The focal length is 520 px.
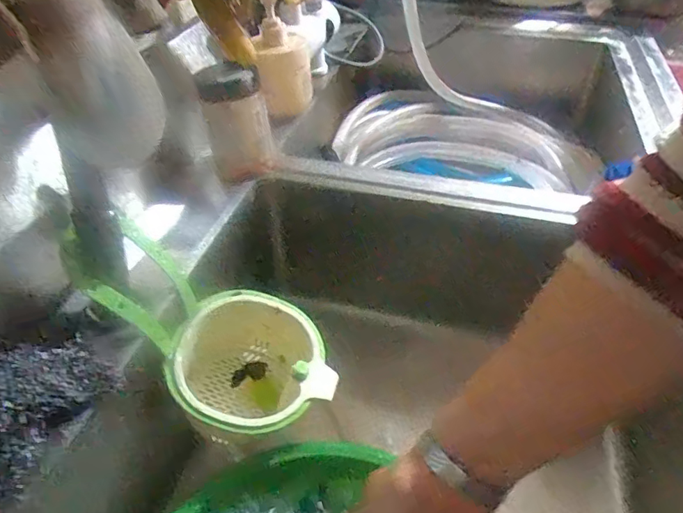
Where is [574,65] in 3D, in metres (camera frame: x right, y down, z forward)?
(0.407, -0.334, 0.914)

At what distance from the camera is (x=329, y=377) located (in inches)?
17.27

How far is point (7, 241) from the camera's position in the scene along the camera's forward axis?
14.52 inches

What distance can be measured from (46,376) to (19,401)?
22 mm

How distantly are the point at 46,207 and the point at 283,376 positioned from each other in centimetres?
25.5

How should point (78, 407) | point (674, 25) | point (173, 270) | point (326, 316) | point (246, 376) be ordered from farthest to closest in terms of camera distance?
point (674, 25)
point (326, 316)
point (246, 376)
point (173, 270)
point (78, 407)

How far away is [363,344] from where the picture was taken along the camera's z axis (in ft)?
2.048

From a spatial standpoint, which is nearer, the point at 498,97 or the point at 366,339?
the point at 366,339

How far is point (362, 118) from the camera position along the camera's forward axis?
881 mm

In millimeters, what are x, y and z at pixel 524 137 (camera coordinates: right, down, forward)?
(305, -198, 870)

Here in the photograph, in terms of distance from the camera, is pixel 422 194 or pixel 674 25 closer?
pixel 422 194

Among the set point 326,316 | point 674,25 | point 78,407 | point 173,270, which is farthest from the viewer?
point 674,25

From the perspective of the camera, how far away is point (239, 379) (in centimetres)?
50.0

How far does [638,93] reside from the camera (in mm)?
697

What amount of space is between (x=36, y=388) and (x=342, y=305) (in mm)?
343

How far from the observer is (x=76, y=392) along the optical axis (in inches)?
13.28

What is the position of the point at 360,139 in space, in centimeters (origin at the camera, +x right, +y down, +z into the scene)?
(3.0, -19.0, 84.5)

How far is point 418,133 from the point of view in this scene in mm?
895

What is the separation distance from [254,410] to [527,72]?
76.8 cm

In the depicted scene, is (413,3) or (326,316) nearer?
(326,316)

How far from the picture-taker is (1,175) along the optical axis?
35.3 centimetres

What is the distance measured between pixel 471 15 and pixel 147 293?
30.54 inches

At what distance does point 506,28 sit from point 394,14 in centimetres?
21.4
